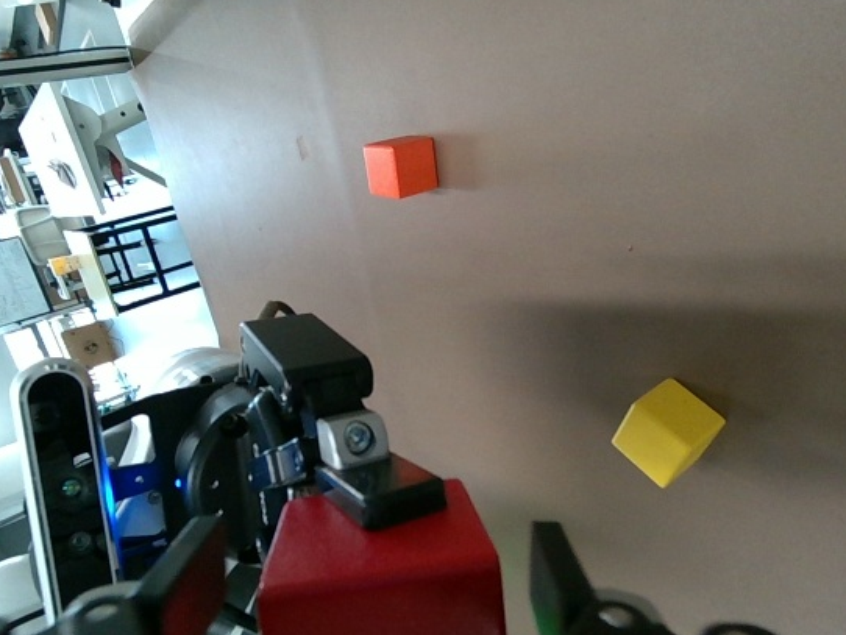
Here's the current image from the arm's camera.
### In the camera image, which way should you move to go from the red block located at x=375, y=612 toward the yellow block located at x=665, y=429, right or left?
right

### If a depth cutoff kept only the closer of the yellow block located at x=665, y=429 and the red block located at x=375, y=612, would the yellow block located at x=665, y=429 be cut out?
yes

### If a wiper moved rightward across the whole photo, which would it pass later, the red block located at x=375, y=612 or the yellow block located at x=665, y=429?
the yellow block

